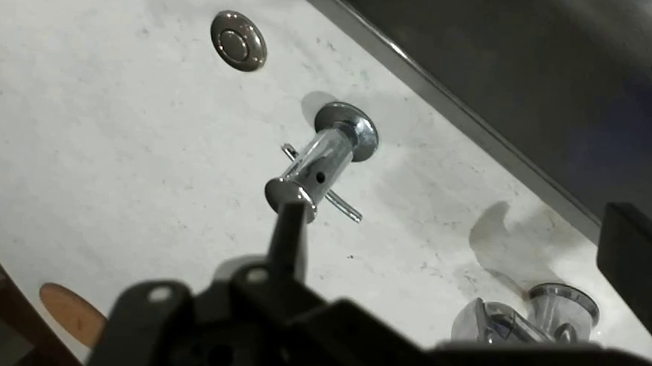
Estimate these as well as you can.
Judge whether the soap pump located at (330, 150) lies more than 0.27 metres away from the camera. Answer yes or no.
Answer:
Yes.
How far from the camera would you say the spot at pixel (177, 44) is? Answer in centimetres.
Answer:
About 41.9 centimetres.
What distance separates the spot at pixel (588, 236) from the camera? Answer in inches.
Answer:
About 13.7 inches.
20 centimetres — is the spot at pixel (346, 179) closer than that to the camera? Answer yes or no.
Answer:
No.
